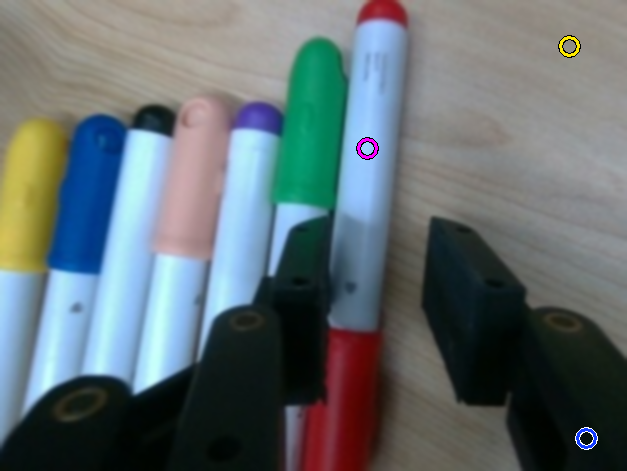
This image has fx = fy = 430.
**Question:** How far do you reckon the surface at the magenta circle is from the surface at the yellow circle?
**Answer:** About 6.5 centimetres.

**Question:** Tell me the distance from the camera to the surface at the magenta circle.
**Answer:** About 11.1 centimetres.

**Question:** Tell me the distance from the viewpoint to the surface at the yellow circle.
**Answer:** About 11.4 centimetres.

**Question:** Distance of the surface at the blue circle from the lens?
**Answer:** About 4.8 centimetres.

